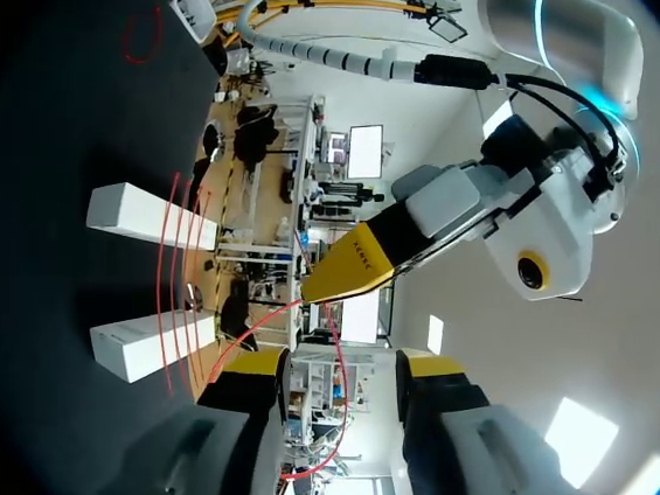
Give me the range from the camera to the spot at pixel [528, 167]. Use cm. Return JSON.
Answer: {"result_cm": 9.8}
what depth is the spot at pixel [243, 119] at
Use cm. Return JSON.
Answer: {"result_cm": 169.7}
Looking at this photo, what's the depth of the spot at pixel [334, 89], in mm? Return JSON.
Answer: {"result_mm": 2696}
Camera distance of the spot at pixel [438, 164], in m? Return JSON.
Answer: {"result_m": 3.777}
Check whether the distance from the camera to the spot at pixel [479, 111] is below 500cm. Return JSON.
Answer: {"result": true}
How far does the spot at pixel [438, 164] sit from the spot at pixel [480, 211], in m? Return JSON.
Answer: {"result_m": 4.333}
